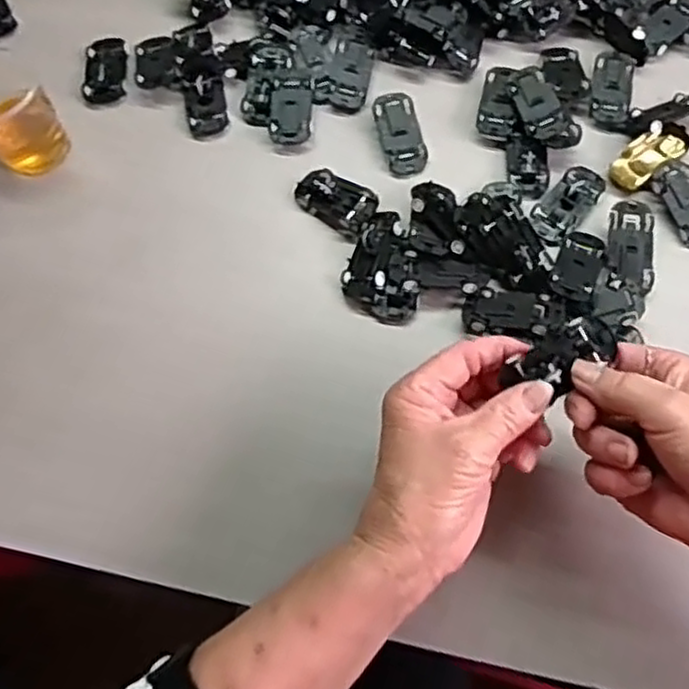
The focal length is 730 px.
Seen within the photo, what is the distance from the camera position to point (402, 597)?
36.0cm

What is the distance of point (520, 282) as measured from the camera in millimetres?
467

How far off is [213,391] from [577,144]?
1.003 feet

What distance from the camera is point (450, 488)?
348 mm

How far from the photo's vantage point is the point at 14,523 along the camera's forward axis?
500mm

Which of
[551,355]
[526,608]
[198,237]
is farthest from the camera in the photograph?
[198,237]

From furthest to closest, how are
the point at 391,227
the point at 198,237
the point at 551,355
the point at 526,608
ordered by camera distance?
1. the point at 198,237
2. the point at 391,227
3. the point at 526,608
4. the point at 551,355

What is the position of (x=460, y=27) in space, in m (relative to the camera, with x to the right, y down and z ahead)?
(0.090, -0.247, 0.531)

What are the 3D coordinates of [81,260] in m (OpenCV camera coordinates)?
(-0.180, -0.066, 0.559)

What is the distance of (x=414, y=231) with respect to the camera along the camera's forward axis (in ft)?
1.575

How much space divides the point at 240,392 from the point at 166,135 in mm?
202

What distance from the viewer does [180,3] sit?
0.589m

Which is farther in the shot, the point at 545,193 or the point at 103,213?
the point at 103,213

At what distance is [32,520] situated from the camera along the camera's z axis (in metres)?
0.500

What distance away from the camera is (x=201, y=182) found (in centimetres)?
54.3

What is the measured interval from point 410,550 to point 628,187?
29.8cm

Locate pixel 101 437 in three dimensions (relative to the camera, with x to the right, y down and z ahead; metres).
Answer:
(-0.149, 0.053, 0.521)

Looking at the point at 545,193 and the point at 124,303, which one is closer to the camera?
the point at 545,193

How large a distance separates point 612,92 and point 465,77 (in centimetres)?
11.4

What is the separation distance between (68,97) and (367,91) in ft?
0.727

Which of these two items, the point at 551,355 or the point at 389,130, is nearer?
the point at 551,355

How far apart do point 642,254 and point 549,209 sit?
0.236 ft

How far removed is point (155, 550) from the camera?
1.599 feet
